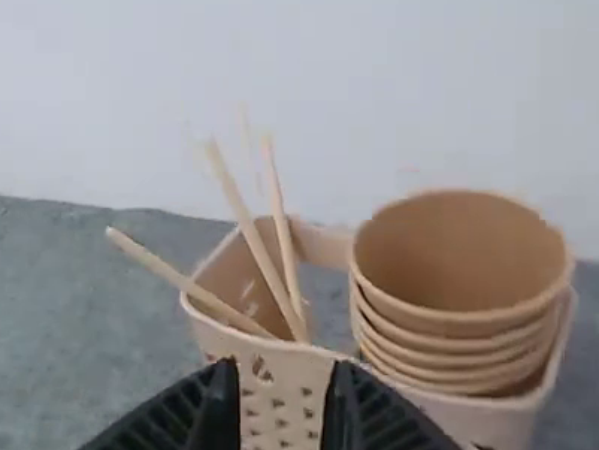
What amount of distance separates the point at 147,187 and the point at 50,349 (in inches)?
7.69

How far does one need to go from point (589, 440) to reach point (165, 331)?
11.09 inches

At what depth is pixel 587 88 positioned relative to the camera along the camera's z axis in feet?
1.43

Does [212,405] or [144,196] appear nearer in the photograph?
[212,405]

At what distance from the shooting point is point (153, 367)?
1.507 feet

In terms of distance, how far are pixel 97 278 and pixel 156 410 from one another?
1.492 feet

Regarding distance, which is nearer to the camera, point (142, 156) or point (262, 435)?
point (262, 435)

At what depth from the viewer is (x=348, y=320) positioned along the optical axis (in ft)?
1.54

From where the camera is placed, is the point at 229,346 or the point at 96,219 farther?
the point at 96,219

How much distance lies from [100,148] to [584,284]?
41.8 centimetres

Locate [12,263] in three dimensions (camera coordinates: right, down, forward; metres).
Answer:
(-0.243, 0.033, 0.566)

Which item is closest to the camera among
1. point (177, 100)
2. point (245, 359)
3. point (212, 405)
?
point (212, 405)

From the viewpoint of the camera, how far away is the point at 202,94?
0.54 metres

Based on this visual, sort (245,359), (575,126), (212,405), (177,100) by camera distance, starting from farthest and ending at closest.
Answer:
(177,100), (575,126), (245,359), (212,405)

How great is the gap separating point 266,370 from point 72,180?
0.44 meters

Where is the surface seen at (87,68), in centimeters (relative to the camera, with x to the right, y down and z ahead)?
(-17.8, -13.1, 56.3)

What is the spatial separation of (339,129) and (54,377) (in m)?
0.27

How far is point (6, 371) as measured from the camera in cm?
47.2

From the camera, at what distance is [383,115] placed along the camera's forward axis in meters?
0.50

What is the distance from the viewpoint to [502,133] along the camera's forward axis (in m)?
0.47

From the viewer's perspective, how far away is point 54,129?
623 millimetres

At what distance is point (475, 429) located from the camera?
0.26m

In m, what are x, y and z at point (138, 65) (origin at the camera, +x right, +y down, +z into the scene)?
(-0.130, -0.128, 0.542)
